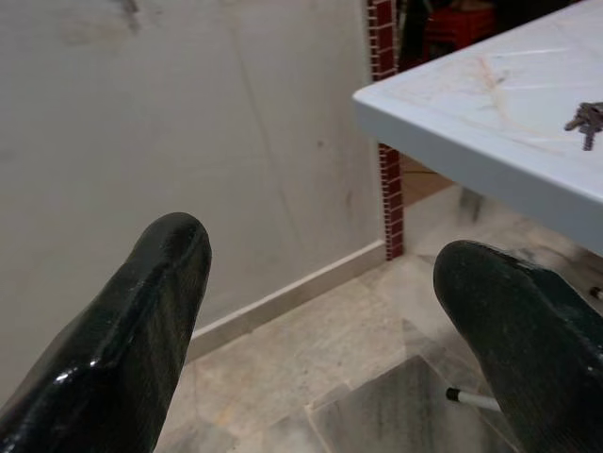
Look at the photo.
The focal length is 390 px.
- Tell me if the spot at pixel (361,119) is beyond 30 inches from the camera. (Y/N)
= N.
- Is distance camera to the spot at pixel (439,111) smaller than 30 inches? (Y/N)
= Y.
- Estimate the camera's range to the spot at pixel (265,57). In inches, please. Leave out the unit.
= 31.5
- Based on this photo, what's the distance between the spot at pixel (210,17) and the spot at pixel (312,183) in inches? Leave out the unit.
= 17.0
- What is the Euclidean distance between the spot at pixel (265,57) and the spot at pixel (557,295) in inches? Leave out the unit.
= 32.6
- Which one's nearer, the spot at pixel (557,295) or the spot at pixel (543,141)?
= spot at pixel (557,295)
